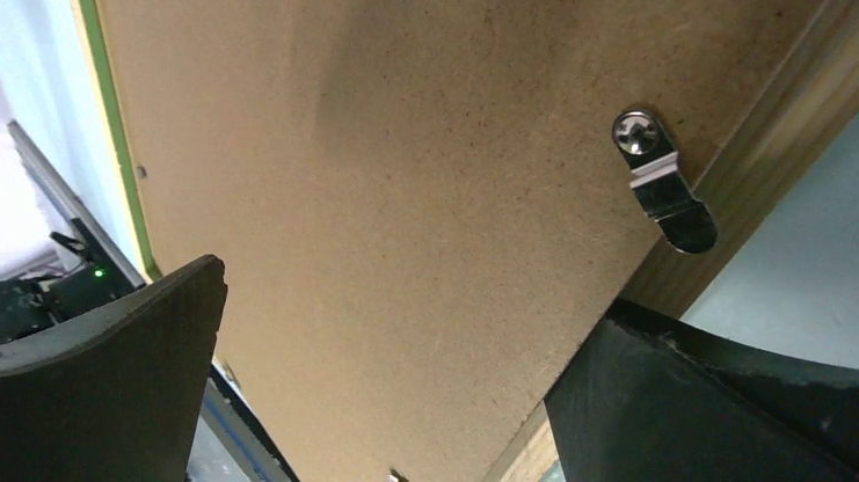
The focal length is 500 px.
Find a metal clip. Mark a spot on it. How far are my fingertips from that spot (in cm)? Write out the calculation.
Where the fingertips would meet: at (369, 263), depth: about 14.9 cm
Metal clip: at (664, 187), depth: about 8.7 cm
Forward = object depth - fingertip depth = 8.7 - 14.9 = -6.2 cm
Right of the fingertips: about 5.2 cm
Down from the fingertips: about -2.0 cm
Distance = sqrt(forward^2 + right^2 + down^2) = sqrt((-6.2)^2 + 5.2^2 + (-2.0)^2) = 8.3 cm
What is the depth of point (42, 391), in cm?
6.7
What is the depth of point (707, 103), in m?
0.081
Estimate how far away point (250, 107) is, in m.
0.201
